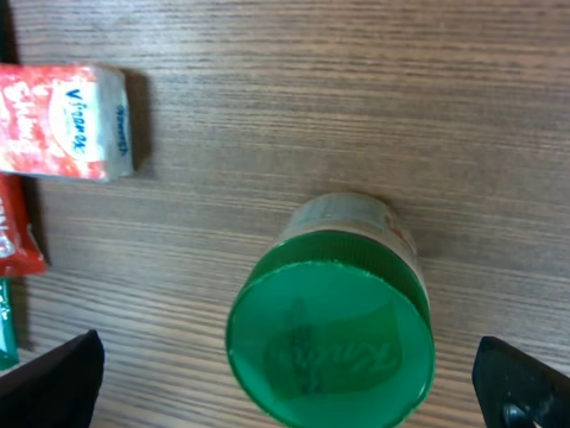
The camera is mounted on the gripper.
Need depth of point (373, 95) from the camera. (in mm) Roughly is fine. Answer in JSON.
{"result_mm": 171}
Estimate how far from the lens point (304, 232) is. (in mm) Roughly is fine. Answer in JSON.
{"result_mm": 132}
Tell which is farther away: point (369, 253) or point (268, 196). Answer in JSON.
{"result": "point (268, 196)"}
depth from camera for point (461, 315)
(in mm) Roughly is fine. Answer in JSON.
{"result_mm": 191}
Any idea how far point (401, 130) is from point (304, 232) (mm)? Roughly is fine. Answer in JSON.
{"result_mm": 75}
